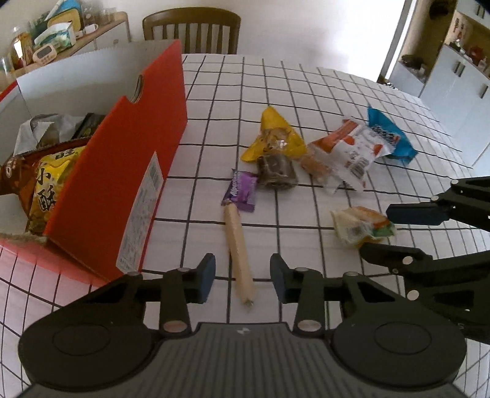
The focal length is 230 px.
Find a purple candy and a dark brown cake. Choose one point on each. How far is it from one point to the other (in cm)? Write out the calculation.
Purple candy: at (241, 191), depth ≈ 19.3 cm
Dark brown cake: at (275, 170), depth ≈ 18.7 cm
Offset across the image ≈ 3.3 cm
Depth offset = 19.3 - 18.7 = 0.6 cm
Distance = sqrt(offset across the image^2 + depth offset^2) = sqrt(3.3^2 + 0.6^2) = 3.4 cm
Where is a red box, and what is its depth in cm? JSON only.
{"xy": [122, 171], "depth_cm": 11.7}
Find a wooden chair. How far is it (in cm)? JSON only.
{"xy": [191, 17], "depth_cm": 68.4}
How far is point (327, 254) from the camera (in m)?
0.17
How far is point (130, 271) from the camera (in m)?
0.13
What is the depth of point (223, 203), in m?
0.19
